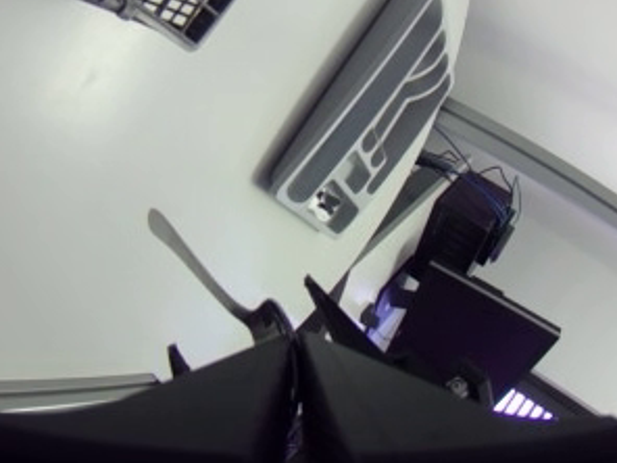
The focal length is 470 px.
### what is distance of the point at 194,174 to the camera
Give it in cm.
Around 46.3 cm

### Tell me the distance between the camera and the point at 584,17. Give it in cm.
Around 72.5 cm

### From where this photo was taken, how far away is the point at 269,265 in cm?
Around 72.2 cm

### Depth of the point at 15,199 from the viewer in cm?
Around 30.0 cm

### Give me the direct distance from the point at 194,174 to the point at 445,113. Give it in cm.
Around 73.9 cm

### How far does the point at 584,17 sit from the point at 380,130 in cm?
Around 47.9 cm

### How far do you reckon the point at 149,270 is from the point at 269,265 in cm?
Around 26.5 cm

